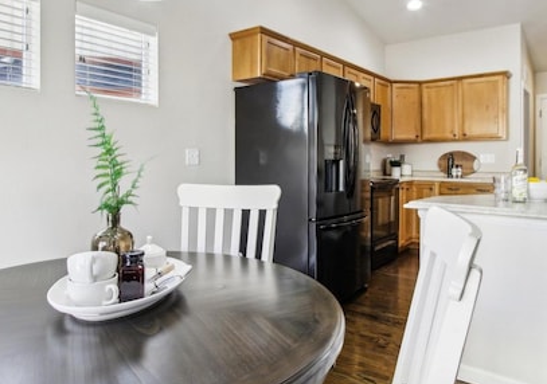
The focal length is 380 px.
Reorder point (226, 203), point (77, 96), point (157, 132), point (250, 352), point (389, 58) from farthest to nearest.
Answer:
point (389, 58) > point (157, 132) > point (77, 96) > point (226, 203) > point (250, 352)

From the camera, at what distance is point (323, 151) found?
2.80 metres

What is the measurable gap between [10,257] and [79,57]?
115 centimetres

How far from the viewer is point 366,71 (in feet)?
15.1

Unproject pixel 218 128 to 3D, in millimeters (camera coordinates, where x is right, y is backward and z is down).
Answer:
(-431, -2975, -504)

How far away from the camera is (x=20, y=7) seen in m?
1.94

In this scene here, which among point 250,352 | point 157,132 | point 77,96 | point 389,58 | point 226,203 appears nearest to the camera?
point 250,352

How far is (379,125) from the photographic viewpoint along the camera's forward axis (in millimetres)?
5127

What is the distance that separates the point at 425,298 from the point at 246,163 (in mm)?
2229

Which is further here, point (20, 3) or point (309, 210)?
point (309, 210)

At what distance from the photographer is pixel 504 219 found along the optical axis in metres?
1.94

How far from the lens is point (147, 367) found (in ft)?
2.21

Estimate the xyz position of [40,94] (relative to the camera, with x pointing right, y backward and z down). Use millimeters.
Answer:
(-1225, -1988, -517)

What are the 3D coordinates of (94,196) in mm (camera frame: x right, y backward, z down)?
(-1037, -2222, 23)

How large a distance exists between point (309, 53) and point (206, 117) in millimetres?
1261

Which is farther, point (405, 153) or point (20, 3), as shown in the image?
point (405, 153)

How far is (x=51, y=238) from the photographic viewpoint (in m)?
2.08

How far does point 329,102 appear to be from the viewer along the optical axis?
9.29ft

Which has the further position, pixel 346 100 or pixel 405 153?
pixel 405 153

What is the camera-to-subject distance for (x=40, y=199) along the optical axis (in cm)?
202

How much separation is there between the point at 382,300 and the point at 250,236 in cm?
191

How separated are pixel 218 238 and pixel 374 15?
4.32 meters

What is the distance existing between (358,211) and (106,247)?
241 centimetres
